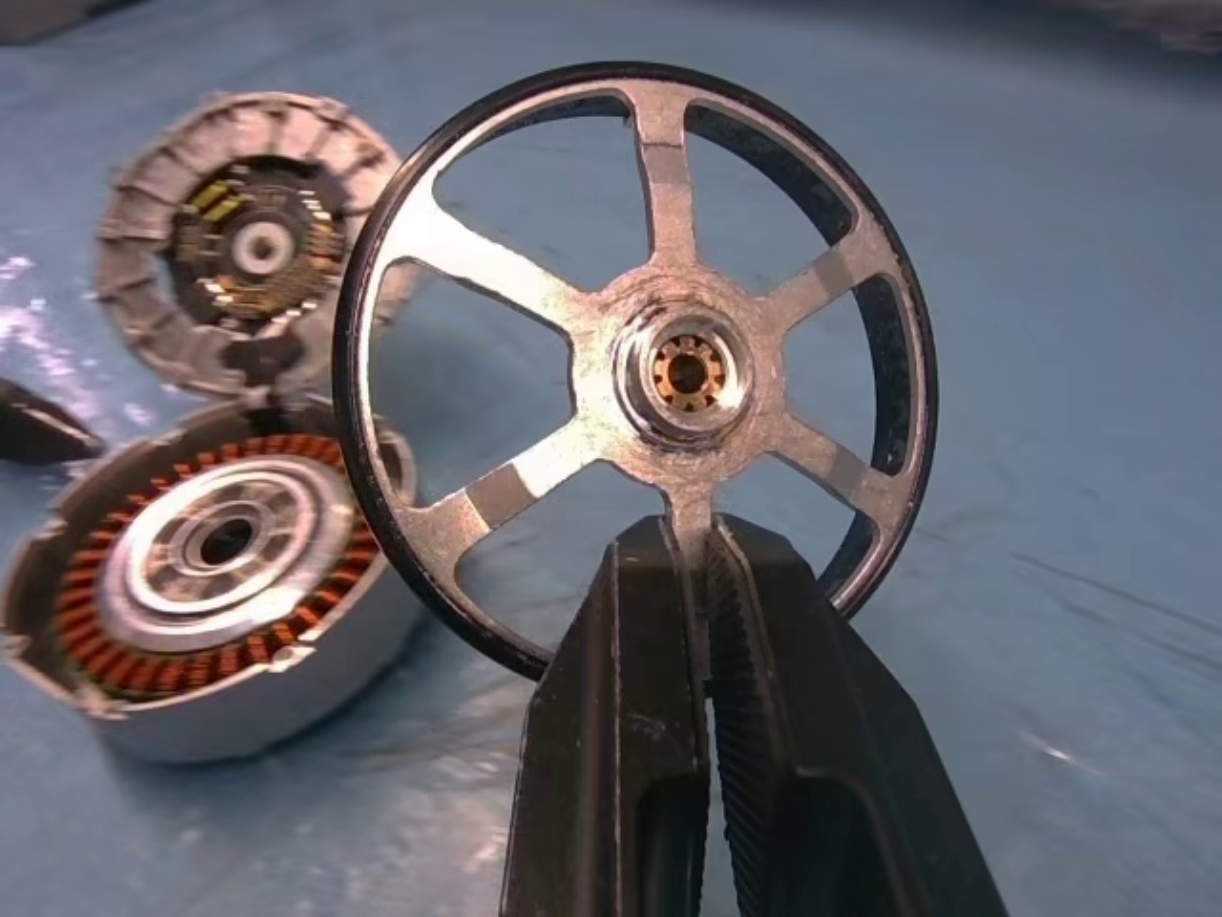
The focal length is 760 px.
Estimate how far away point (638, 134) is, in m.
0.106
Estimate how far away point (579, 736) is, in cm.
6.4
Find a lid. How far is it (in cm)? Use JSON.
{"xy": [231, 224], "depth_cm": 21.9}
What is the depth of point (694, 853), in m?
0.060
